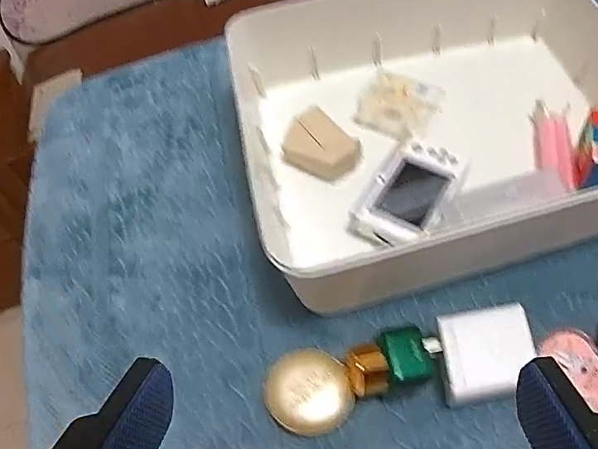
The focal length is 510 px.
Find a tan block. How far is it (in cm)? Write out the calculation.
Pixel: (320, 149)
Edge pixels: (301, 170), (338, 125)
Size in the image = √((338 - 301)² + (170 - 125)²) = 58 px
Physical size ≈ 4.4 cm
Distance = focal length × physical size / size in the image = 510 × 4.4 / 58 = 38.7 cm
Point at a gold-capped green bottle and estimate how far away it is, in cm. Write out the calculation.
Pixel: (404, 357)
Edge pixels: (385, 331), (401, 389)
Size in the image = √((401 - 385)² + (389 - 331)²) = 60 px
Physical size ≈ 3.5 cm
Distance = focal length × physical size / size in the image = 510 × 3.5 / 60 = 29.8 cm
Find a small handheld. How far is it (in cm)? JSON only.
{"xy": [409, 193], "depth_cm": 34.7}
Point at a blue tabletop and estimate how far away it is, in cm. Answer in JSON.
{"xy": [173, 214], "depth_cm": 38.1}
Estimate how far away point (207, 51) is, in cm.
48.2
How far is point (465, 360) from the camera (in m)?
0.279
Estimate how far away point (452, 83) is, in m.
0.432
